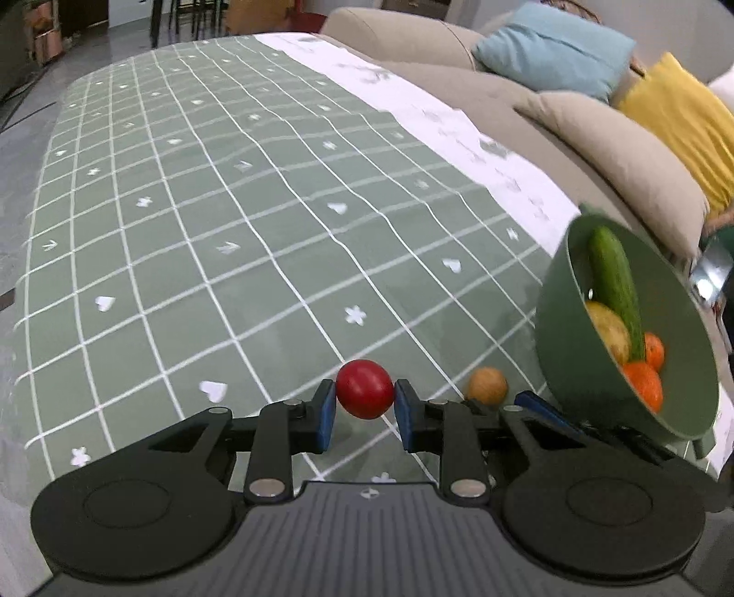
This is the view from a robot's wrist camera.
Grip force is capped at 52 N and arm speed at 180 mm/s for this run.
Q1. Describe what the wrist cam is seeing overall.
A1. A black two-finger gripper is over a table with a green and white checked cloth, with a round red item between its fingertips. A green bowl of produce sits tipped on the right, with a small round brownish item near it. Behind the table is a beige sofa with blue and yellow cushions.

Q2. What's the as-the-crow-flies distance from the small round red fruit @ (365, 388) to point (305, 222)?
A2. Straight line: 159 millimetres.

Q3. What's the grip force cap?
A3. 52 N

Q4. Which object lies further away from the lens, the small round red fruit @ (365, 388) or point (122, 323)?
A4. Point (122, 323) is farther.

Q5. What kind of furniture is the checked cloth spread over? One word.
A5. Table

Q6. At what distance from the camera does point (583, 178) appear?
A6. Looks like 464 millimetres.

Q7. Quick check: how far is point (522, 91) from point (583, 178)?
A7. Just about 412 millimetres.

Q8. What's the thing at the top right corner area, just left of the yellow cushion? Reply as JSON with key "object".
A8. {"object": "blue cushion"}

